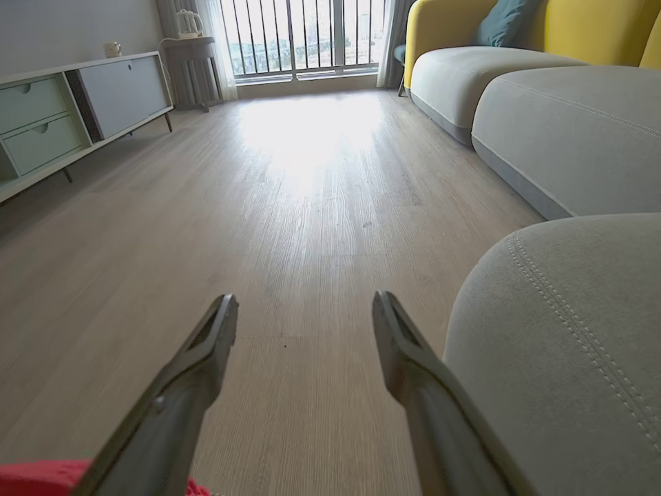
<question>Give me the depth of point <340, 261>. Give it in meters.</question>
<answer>0.936 meters</answer>
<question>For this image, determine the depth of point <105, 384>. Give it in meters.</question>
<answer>0.625 meters</answer>
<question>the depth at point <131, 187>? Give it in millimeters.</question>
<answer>1496 millimeters</answer>
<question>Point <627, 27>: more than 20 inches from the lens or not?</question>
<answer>yes</answer>
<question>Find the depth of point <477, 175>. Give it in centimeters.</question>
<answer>136.6 centimeters</answer>
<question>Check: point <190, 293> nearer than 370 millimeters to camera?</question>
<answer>no</answer>
